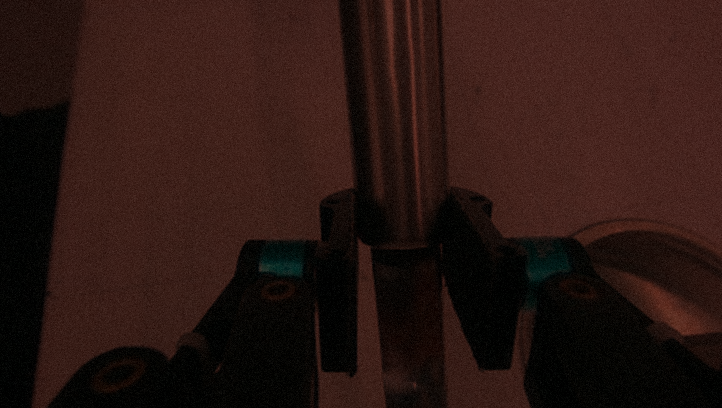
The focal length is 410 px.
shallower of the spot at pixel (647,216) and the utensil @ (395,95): utensil @ (395,95)
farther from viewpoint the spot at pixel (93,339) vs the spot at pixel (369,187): spot at pixel (93,339)
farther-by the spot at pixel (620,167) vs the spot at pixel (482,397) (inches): 2.1
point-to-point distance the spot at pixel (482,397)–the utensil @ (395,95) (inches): 6.7
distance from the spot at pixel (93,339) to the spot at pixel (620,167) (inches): 12.3
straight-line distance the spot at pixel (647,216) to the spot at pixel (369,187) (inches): 8.7
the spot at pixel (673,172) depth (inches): 9.9
